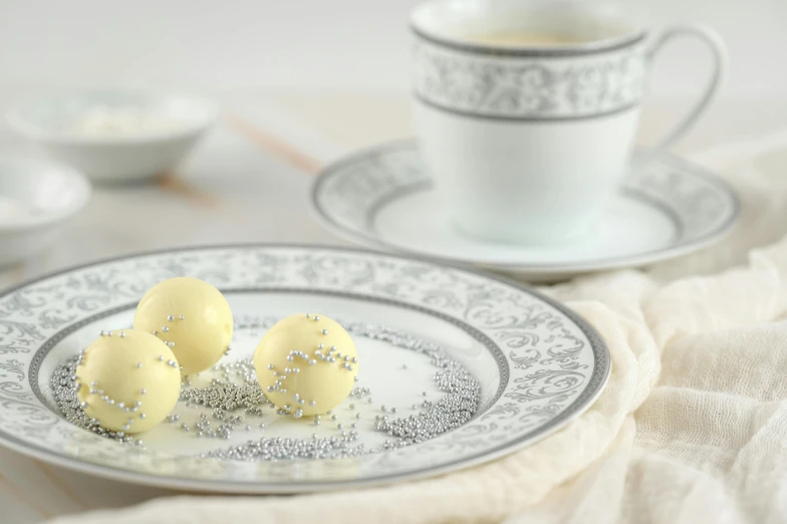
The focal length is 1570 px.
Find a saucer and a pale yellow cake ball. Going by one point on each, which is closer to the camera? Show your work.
Saucer: at (613, 240), depth ≈ 56.2 cm
Pale yellow cake ball: at (127, 380), depth ≈ 41.3 cm
Compare the depths: 41.3 < 56.2
Closer: pale yellow cake ball
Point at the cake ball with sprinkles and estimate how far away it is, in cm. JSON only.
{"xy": [306, 364], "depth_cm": 42.4}
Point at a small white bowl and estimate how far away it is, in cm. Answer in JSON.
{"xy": [115, 131], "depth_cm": 62.1}
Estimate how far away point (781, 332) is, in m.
0.466
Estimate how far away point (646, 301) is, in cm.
50.1
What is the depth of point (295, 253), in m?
0.507
